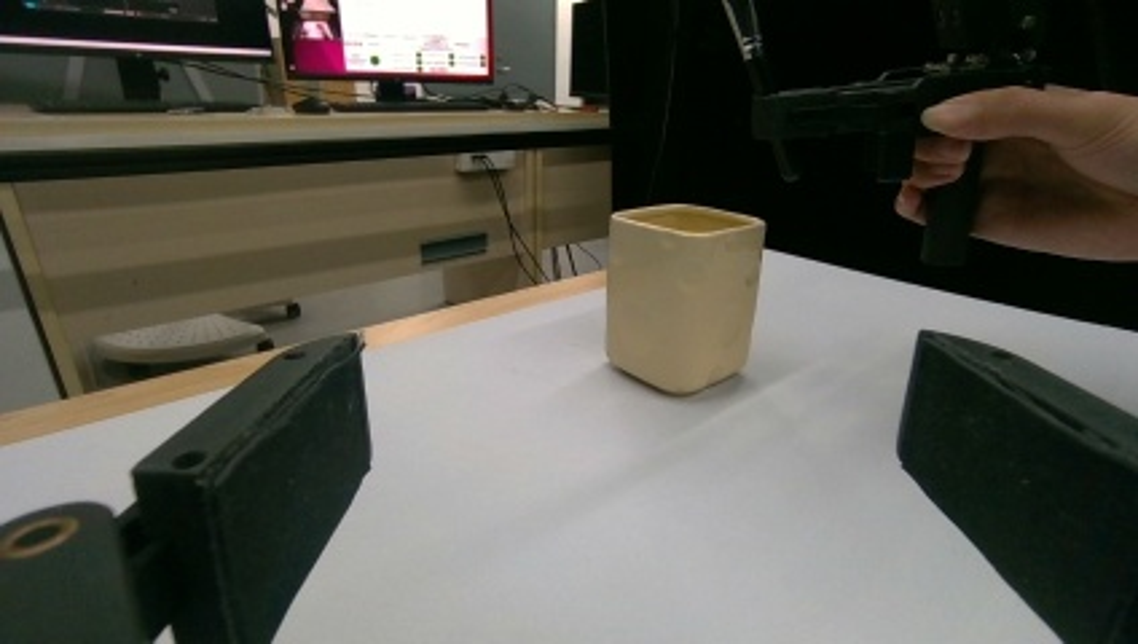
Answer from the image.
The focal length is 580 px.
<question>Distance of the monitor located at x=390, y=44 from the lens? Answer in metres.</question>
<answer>~1.666 m.</answer>
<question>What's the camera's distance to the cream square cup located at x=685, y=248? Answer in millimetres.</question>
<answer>~339 mm.</answer>
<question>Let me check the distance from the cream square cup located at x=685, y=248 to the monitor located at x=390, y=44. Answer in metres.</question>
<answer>~1.635 m.</answer>
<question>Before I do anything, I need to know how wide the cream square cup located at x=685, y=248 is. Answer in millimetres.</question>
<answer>~97 mm.</answer>
